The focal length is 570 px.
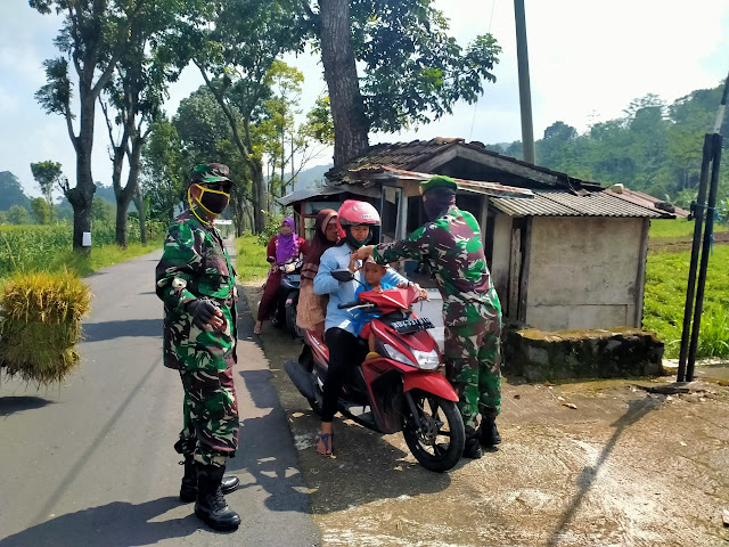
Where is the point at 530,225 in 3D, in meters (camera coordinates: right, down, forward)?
(2.23, -0.65, 7.65)

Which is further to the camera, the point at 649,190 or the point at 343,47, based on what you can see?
the point at 649,190

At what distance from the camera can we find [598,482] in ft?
11.8

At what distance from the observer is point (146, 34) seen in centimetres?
2056

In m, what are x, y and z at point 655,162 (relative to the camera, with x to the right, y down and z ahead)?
(32.73, -12.49, 63.88)

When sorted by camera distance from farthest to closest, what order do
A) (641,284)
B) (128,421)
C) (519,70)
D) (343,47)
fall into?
(343,47) > (519,70) > (641,284) > (128,421)

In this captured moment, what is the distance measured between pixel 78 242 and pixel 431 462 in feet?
60.5

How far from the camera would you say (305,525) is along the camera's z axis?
10.1ft

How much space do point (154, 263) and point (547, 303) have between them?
1754 cm

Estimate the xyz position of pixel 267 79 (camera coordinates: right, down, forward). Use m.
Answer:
(-5.19, -10.35, 30.27)

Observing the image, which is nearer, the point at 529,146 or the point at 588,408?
the point at 588,408

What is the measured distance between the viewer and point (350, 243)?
13.8 feet

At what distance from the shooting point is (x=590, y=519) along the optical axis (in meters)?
3.16

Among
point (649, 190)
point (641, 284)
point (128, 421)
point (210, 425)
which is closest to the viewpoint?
point (210, 425)

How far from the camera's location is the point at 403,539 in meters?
2.95

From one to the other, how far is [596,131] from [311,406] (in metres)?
80.0

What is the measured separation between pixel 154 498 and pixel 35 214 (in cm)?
7163

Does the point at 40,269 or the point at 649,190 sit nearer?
the point at 40,269

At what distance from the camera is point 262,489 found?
354 cm

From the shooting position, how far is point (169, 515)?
3193mm

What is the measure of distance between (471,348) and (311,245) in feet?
5.58

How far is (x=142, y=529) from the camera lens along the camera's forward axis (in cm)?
303

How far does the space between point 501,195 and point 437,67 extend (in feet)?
25.8
